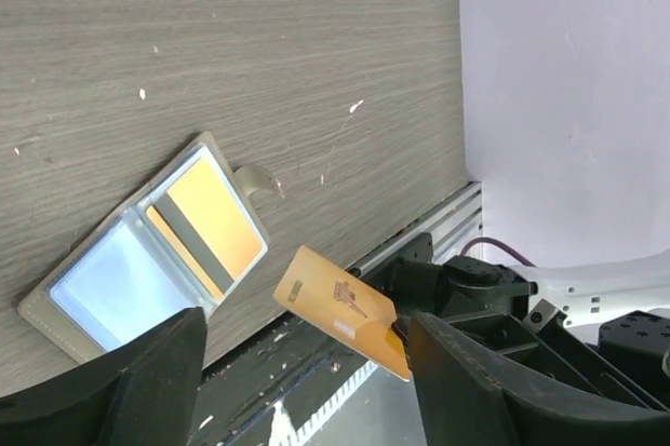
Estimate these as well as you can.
The distance between the camera and the orange card at (217, 211) comes out to 31.5 cm.
Relative to my fingers, the orange card at (217, 211) is on my left.
